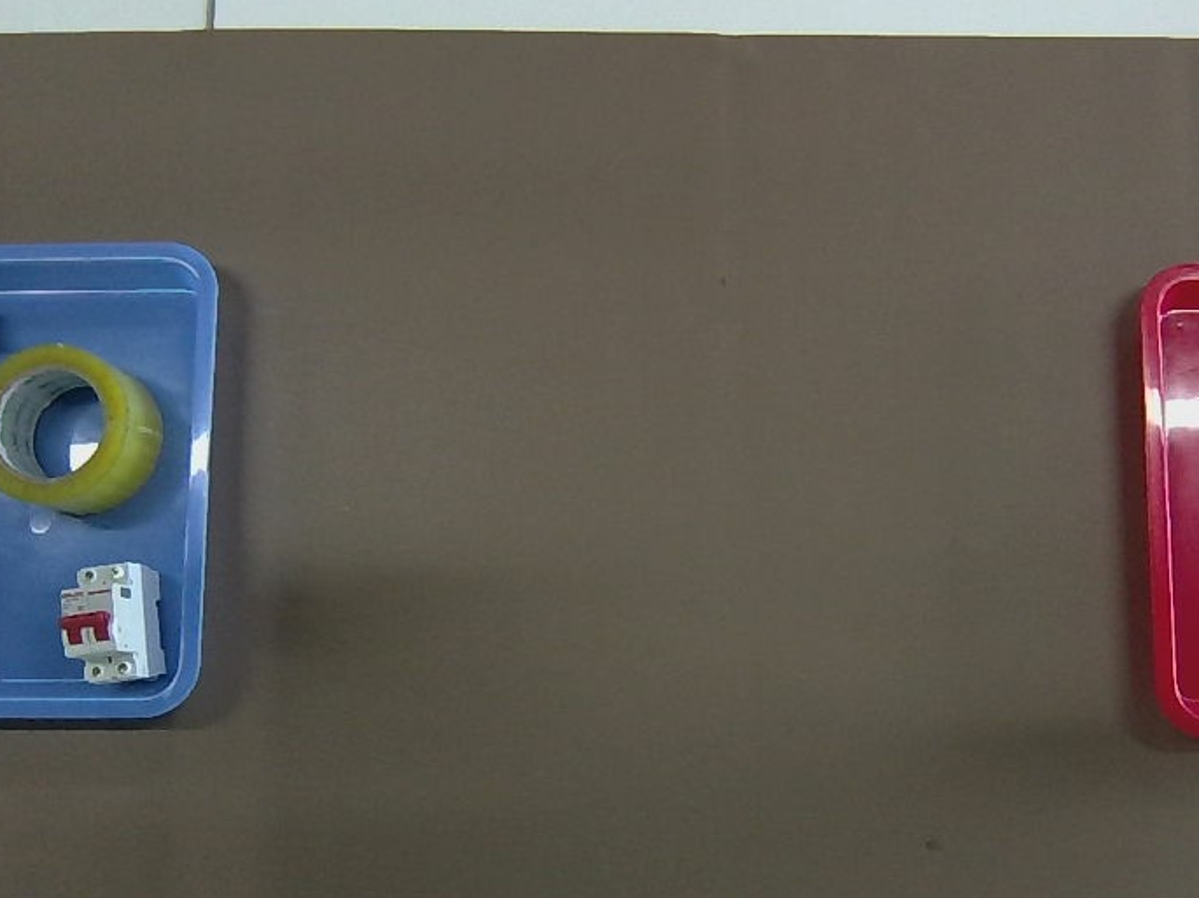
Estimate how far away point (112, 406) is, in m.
0.823
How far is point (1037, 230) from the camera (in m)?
0.883
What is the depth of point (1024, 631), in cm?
84.8
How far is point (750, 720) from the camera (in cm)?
84.4
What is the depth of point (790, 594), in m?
0.851
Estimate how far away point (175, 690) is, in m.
0.815
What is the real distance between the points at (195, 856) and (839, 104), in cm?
70.7
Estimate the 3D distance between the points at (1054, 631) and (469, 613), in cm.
41.4
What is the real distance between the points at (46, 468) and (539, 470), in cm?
34.4
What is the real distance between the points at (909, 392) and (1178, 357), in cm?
19.6
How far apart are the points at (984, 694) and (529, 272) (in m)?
0.448
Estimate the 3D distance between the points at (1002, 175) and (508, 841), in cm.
59.9
